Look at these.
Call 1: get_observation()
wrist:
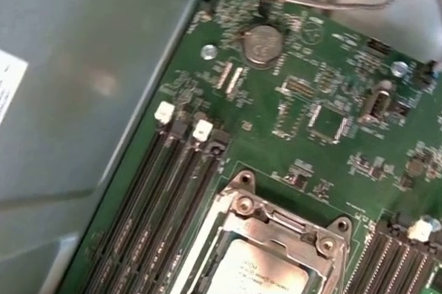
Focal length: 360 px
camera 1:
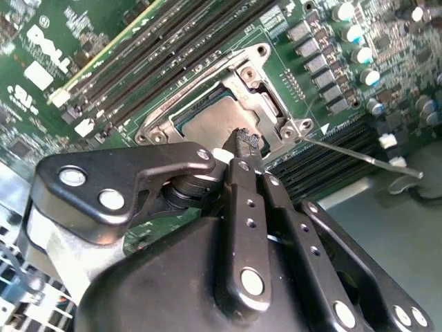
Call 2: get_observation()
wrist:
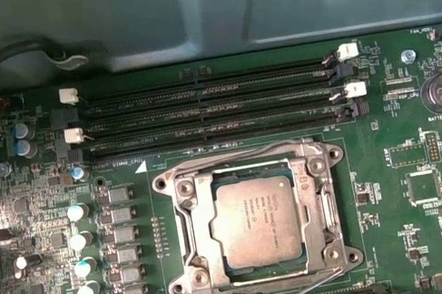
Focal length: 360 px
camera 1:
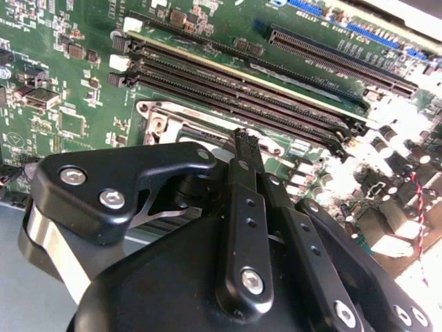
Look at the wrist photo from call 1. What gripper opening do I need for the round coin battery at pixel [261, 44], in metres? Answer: Roughly 0.020 meters.
